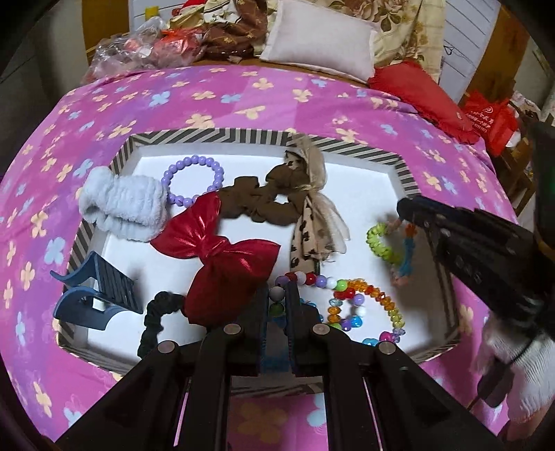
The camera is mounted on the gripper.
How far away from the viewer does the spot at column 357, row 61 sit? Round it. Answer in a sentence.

The spot at column 357, row 61 sits about 20 inches away.

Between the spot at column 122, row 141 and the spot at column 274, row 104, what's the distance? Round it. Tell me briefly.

About 9 inches, straight-line.

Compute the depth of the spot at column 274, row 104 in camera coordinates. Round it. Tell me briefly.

11 inches or so.

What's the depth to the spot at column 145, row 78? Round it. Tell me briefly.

14 inches or so.

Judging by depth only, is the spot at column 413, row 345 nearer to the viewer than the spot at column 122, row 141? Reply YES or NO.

YES

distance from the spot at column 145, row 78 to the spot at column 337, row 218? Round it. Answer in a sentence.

They're about 23 inches apart.

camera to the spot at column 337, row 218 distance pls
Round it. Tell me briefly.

6 inches or so.

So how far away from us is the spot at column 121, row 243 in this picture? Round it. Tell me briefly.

Roughly 6 inches from the viewpoint.

